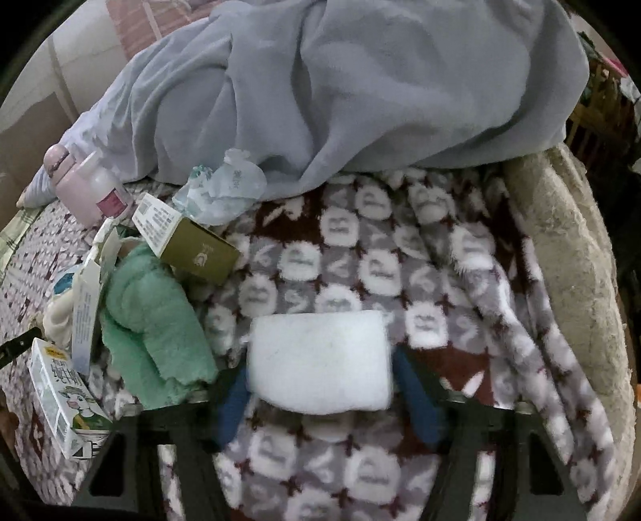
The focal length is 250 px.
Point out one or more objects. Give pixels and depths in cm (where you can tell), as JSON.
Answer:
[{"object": "green cloth", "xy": [152, 320], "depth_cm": 10.6}, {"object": "milk carton", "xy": [60, 393]}, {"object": "olive box", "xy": [192, 244], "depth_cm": 12.1}]

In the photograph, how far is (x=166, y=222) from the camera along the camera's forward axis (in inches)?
4.55

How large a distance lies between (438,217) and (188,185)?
176 mm

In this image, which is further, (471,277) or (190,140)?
(190,140)

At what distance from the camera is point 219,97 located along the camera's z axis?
0.400 feet

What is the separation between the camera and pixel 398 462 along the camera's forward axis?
85 mm

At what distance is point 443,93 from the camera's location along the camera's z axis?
0.086 meters

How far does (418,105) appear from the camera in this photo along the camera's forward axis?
0.299 feet

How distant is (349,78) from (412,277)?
113mm

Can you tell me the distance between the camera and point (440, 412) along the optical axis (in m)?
0.066

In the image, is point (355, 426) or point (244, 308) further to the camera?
point (244, 308)

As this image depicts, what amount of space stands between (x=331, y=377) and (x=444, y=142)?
0.450 feet

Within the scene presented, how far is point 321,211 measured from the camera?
0.160m

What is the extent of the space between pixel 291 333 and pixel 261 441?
2.32 inches

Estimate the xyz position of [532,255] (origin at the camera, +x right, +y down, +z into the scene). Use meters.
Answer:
(0.119, -0.016, 0.102)

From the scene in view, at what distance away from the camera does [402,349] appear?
0.342ft

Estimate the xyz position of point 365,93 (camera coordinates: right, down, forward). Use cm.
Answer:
(2.1, -9.3, 9.3)
